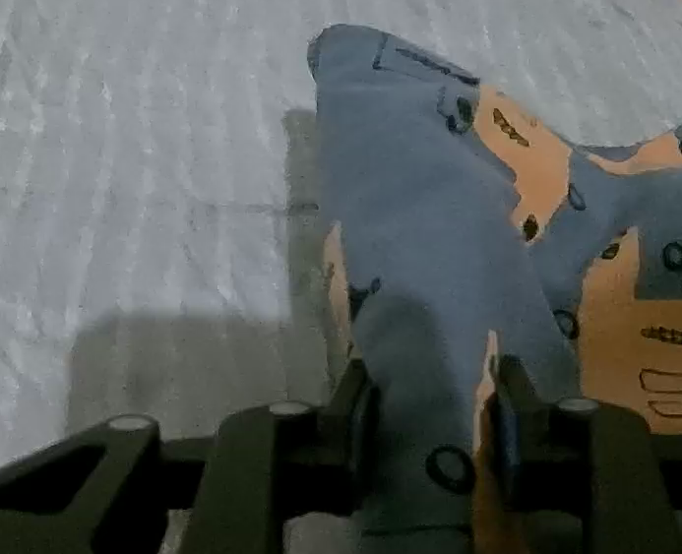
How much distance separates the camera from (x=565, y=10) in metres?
0.478

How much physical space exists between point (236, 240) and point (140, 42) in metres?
0.147

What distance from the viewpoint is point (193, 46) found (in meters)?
0.373

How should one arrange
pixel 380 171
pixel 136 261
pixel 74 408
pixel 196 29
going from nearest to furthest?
pixel 380 171 < pixel 74 408 < pixel 136 261 < pixel 196 29

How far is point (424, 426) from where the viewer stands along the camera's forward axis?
13.8cm

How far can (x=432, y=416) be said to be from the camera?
138mm

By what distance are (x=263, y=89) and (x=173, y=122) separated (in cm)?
5.4

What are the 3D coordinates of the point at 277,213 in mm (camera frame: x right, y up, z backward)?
(-27, 27, -310)

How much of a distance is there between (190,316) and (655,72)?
0.363 meters

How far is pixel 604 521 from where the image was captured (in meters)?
0.074

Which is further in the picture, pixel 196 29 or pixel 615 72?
pixel 615 72

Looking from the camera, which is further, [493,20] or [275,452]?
[493,20]

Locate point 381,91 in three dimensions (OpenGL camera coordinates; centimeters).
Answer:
(1.2, 5.5, -21.3)

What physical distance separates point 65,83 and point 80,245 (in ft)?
0.352

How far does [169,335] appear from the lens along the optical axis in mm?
258

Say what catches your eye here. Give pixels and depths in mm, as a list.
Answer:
- pants (426, 226): 173 mm

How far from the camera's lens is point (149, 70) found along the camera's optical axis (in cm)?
35.5

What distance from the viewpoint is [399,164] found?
0.190m
